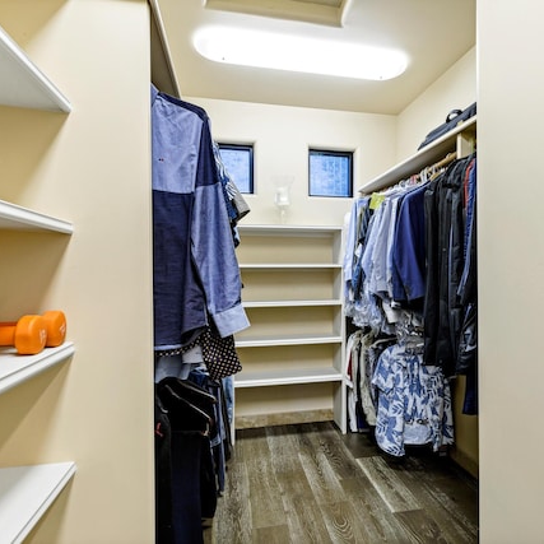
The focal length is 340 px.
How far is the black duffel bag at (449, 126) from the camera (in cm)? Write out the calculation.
Edge pixels: (418, 147), (476, 110)
Actual size ≈ 37.9 cm
Apparent size = √((476 - 418)² + (147 - 110)²) = 69 px
Depth = focal length × actual size / apparent size = 340 × 37.9 / 69 = 186.8 cm
